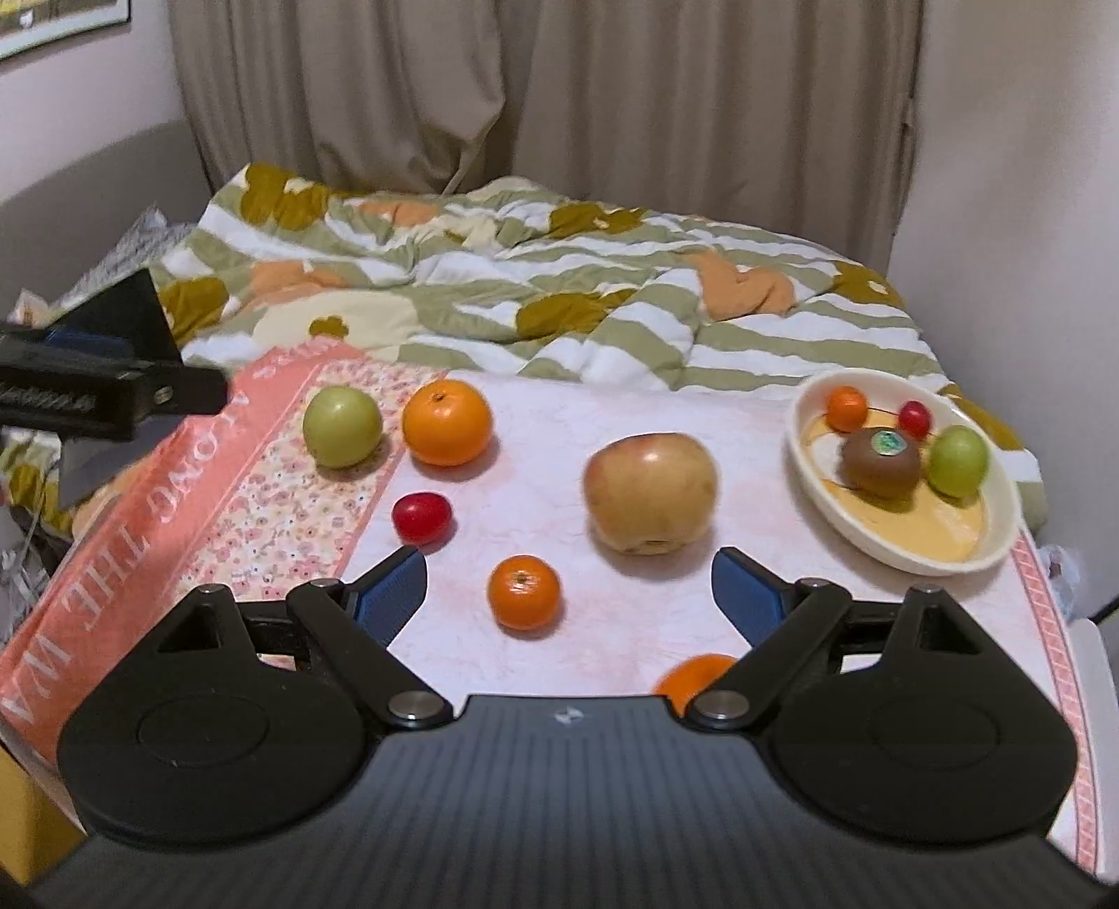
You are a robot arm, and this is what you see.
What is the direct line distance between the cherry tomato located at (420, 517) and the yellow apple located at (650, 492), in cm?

12.6 cm

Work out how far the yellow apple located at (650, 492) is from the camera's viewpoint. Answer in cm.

25.1 cm

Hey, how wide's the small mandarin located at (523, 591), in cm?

3.7 cm

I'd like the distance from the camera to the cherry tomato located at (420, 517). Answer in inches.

11.0 in

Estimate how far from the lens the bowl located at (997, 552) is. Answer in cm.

24.3 cm

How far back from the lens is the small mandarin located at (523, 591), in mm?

241 mm

